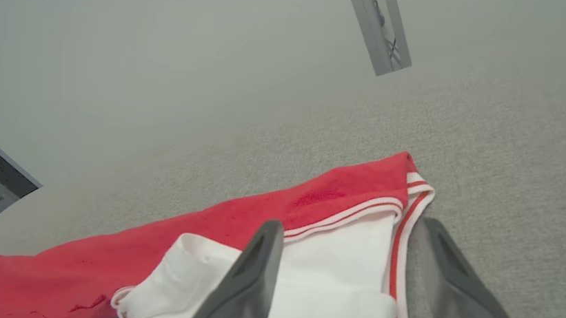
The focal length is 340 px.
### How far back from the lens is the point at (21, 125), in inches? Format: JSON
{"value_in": 37.5}

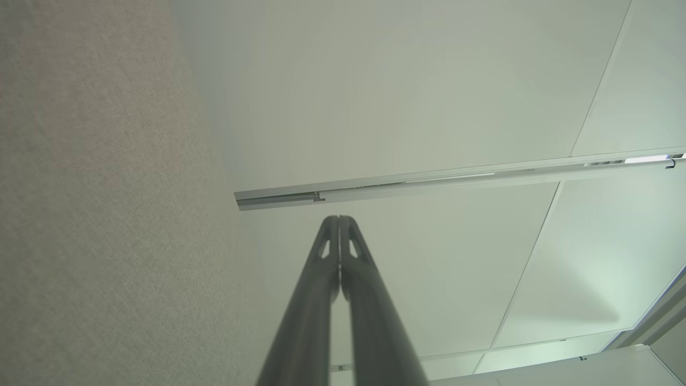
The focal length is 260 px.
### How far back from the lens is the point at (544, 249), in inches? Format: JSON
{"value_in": 39.9}

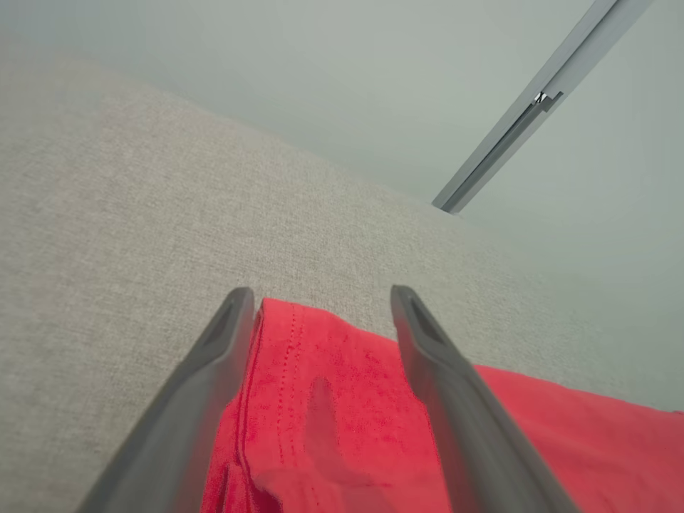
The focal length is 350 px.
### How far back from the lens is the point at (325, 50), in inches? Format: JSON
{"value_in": 20.0}

